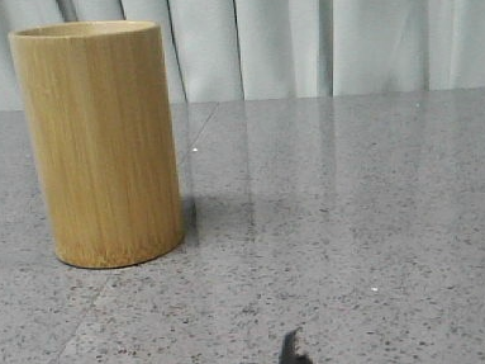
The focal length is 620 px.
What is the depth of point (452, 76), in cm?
73.2
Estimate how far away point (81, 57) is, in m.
0.313
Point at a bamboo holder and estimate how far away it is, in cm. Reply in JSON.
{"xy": [93, 79], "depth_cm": 31.9}
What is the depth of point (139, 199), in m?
0.353
